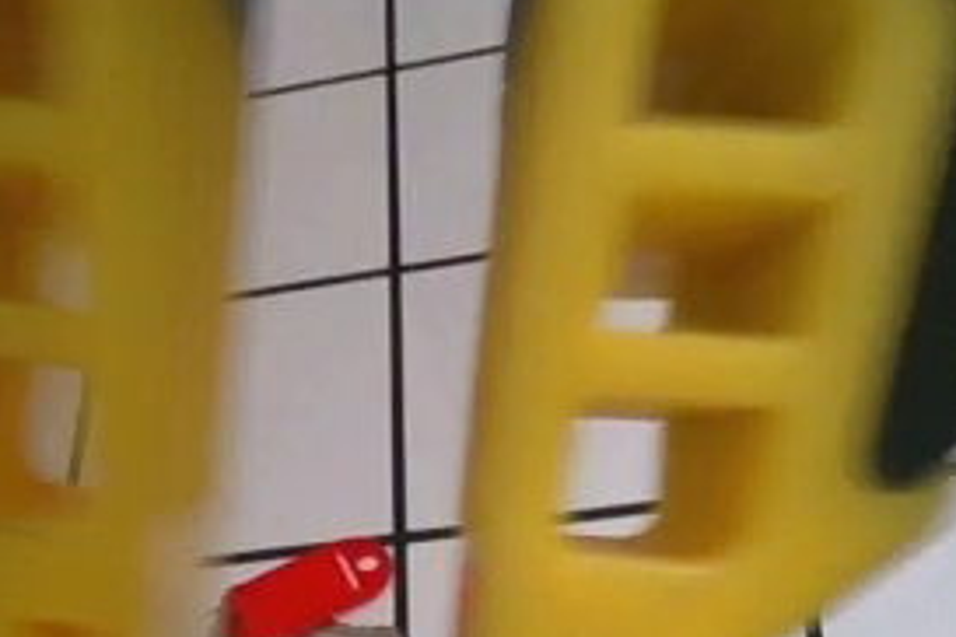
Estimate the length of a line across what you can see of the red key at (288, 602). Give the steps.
Actual size ≈ 4.8 cm
Endpoints: (224, 635), (386, 553)
Size in the image = √((386 - 224)² + (635 - 553)²) = 182 px
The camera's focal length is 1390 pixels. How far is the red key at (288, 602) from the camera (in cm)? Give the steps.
Distance = focal length · actual size / size in the image = 1390 · 4.8 / 182 = 36.7 cm
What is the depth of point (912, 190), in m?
0.069
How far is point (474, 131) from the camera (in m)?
0.467
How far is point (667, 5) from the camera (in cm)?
7.3
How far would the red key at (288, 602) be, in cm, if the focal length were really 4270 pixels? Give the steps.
Distance = focal length · actual size / size in the image = 4270 · 4.8 / 182 = 112.6 cm
